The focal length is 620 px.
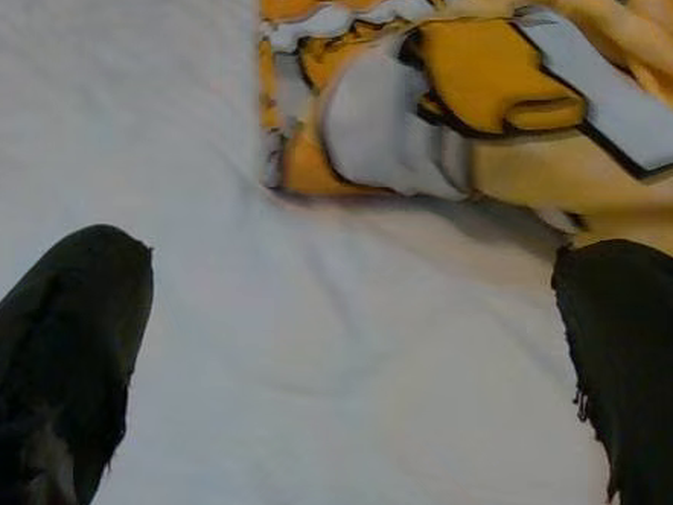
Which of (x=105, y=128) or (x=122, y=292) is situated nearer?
(x=122, y=292)

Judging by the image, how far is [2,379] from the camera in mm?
62

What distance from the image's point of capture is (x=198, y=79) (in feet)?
1.503

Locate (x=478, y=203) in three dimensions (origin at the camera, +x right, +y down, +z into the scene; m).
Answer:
(0.077, -0.027, 0.338)

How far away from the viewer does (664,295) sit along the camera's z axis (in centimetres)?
8.1

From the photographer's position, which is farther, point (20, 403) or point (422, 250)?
point (422, 250)

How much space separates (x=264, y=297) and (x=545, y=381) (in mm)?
132

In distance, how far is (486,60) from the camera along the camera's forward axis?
292 millimetres

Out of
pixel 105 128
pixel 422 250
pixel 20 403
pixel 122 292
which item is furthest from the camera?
pixel 105 128

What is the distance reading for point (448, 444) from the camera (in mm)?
249

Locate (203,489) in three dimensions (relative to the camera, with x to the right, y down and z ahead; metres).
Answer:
(-0.051, 0.090, 0.241)

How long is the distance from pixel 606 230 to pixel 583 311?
0.205 m

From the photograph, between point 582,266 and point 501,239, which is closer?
point 582,266

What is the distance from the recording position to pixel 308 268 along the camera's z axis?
315mm

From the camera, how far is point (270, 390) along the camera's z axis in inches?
10.55

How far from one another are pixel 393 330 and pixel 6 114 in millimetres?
336

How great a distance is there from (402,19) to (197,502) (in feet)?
1.261

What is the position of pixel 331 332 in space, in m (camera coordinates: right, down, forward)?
(-0.003, 0.037, 0.287)

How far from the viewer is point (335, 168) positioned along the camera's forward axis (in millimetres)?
336

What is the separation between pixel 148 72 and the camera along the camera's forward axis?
47.3cm

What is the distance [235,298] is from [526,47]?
0.609ft

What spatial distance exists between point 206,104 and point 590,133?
26.4cm

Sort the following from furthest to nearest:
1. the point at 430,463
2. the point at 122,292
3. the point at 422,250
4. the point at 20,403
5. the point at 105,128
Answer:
the point at 105,128 → the point at 422,250 → the point at 430,463 → the point at 122,292 → the point at 20,403
